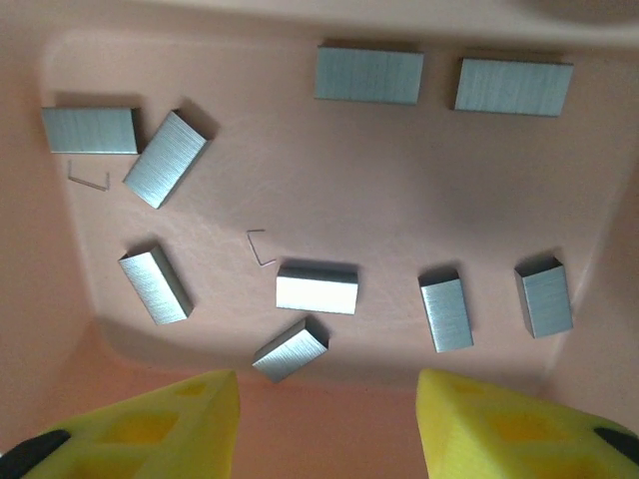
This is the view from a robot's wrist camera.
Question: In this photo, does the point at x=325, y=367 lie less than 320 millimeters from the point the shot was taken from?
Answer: Yes.

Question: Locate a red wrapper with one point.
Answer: The camera can't see the red wrapper from here.

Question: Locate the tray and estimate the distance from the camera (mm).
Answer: x=300, y=190, 114 millimeters

